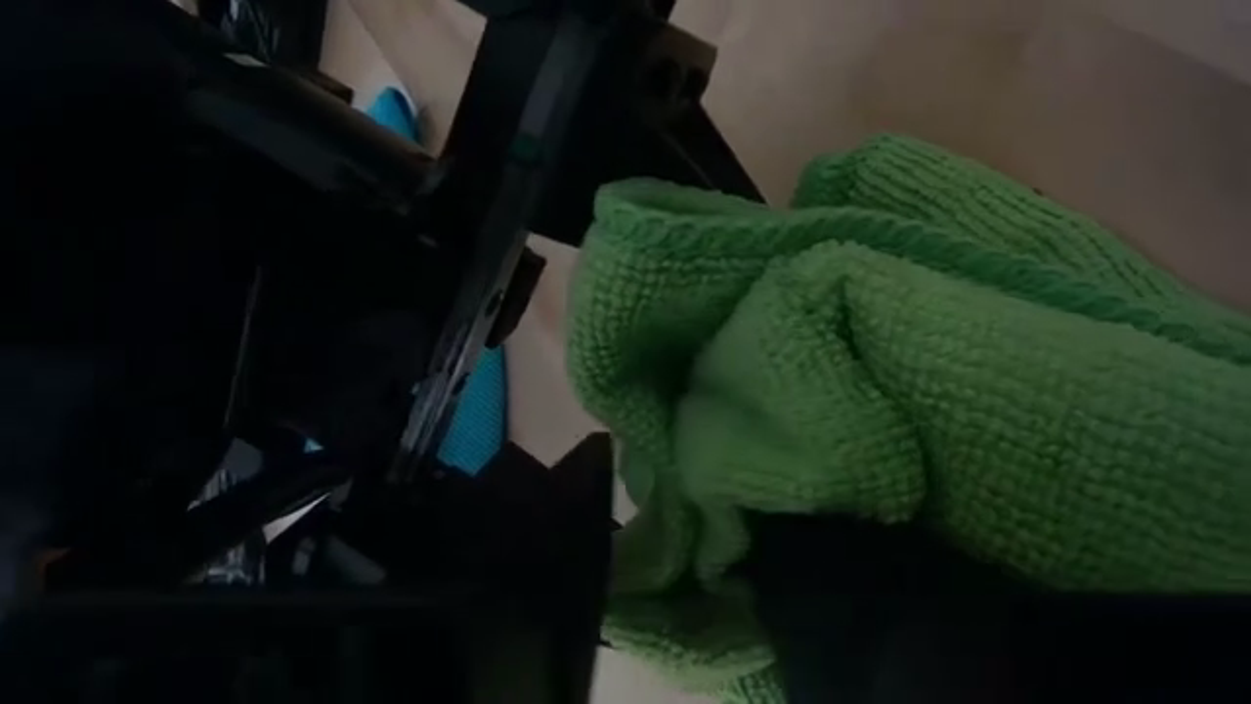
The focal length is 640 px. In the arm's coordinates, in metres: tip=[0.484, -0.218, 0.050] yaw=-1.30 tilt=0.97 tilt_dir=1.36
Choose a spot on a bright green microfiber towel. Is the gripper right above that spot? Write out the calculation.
Bright green microfiber towel: at (896, 352)
Where the gripper would land: (689, 468)
Offset right in the picture ≈ 0.038 m
Offset up in the picture ≈ 0.018 m
Picture right, in the arm's axes = (cos(yaw), sin(yaw)) = (cos(-1.30), sin(-1.30)) = (0.267, -0.964)
Picture up, in the arm's axes = (-sin(yaw), cos(yaw)) = (0.964, 0.267)
Move = offset right × picture right + offset up × picture up = 0.038 × (0.267, -0.964) + 0.018 × (0.964, 0.267) = (0.027, -0.032) m
Goal = tip + move = (0.484, -0.218) + (0.027, -0.032) = (0.511, -0.250) m
Length of the move = √(0.027² + (-0.032)²) = 0.042 m
Lined up (within 0.02 m)? 0.042 ≥ 0.02, so no
